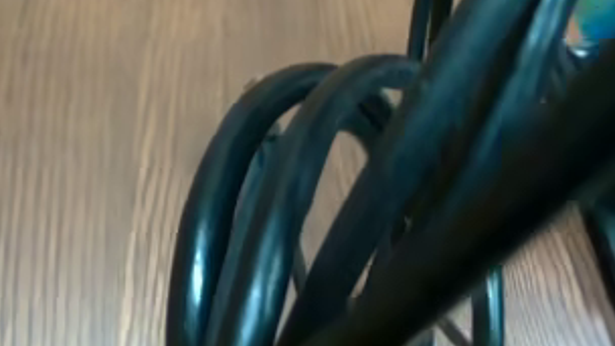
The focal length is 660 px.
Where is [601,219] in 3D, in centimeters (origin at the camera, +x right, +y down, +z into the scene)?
(22.8, 3.6, 53.7)

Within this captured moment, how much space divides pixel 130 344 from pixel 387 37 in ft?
1.224

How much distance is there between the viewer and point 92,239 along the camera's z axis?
496mm

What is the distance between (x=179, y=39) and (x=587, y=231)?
0.393 meters

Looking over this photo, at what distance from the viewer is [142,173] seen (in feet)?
1.747

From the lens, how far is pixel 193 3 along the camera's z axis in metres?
0.635

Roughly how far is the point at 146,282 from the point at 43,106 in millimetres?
189

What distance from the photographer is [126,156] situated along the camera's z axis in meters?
0.538

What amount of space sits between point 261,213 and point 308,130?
0.012 meters

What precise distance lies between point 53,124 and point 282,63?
0.698ft

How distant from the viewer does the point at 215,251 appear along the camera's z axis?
0.267 ft

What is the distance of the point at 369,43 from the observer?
637mm

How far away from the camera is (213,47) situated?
61.0cm

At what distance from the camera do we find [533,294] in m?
0.526

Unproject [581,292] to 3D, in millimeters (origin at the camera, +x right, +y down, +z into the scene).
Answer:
(209, 91, 531)

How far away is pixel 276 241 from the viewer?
0.079 metres

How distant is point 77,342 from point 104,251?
7.1cm

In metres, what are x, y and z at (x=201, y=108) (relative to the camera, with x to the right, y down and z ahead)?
(-0.095, -0.057, 0.572)
